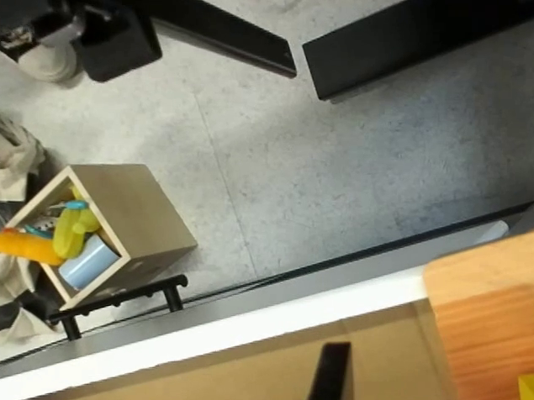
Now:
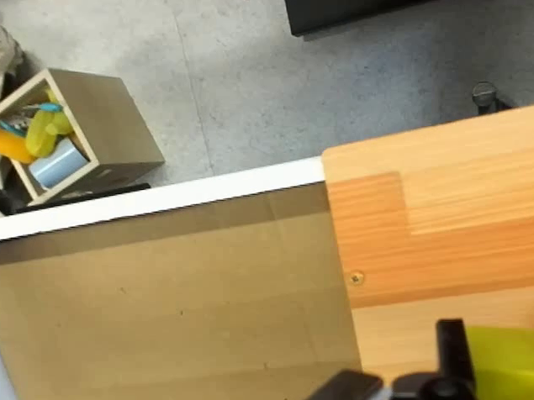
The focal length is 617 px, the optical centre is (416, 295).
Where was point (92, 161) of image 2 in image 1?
[123, 256]
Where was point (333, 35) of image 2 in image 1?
[361, 94]
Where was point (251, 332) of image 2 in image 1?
out of view
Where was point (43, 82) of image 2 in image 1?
[66, 180]
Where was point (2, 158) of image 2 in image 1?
[31, 262]
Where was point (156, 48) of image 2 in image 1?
[179, 129]
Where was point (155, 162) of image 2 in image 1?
[188, 247]
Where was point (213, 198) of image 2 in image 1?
[278, 329]
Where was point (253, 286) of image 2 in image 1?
out of view
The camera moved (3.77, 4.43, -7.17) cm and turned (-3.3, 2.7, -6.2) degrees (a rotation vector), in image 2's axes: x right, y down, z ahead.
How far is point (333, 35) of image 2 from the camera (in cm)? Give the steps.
In image 1: (361, 94)
Lens distortion: small
Without the rotation = (361, 94) rotated by (3.3, -2.7, 6.2) degrees = (355, 46)
Disparity in x = 355 - 333 = 22 px
Pixels from centre = 355 - 416 = -61 px
Depth = (focal length × move right - pixels from centre × move ahead) / disparity = (617 × 3.77 - (-61) × (-7.17)) / 22 = (2326.09 - 437.37) / 22 = 1888.72 / 22 = 85.9 cm
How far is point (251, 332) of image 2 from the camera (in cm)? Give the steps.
In image 1: out of view, so can't triangulate
Depth by eye ≈ 43.1 cm
